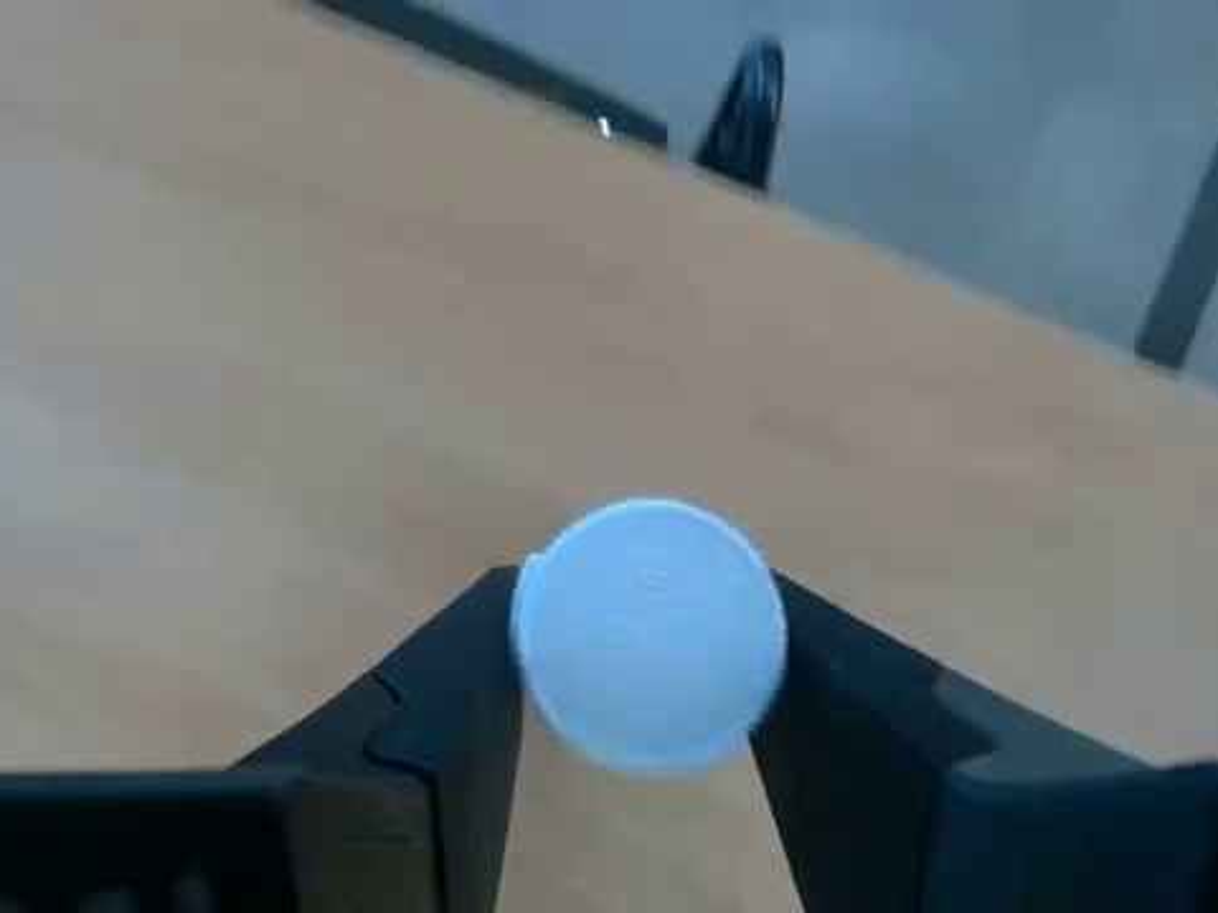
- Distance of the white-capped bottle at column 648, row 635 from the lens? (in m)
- ~0.082 m
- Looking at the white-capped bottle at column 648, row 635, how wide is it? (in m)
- ~0.027 m
